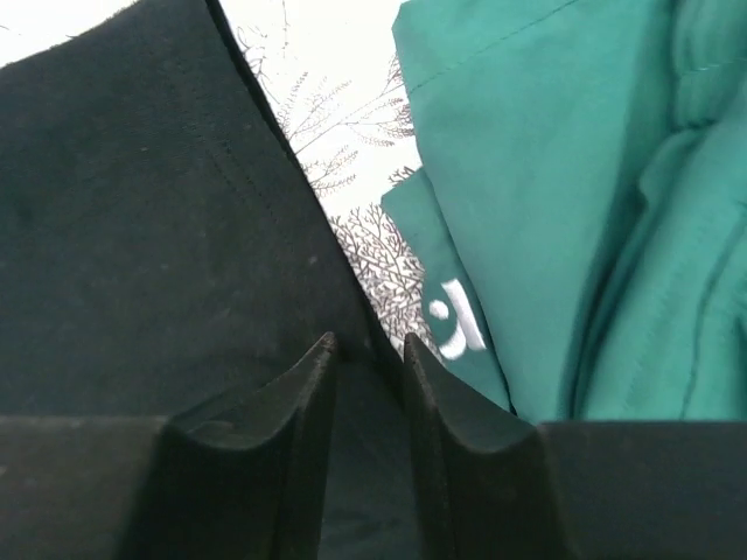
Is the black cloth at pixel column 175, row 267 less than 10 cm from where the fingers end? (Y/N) Y.
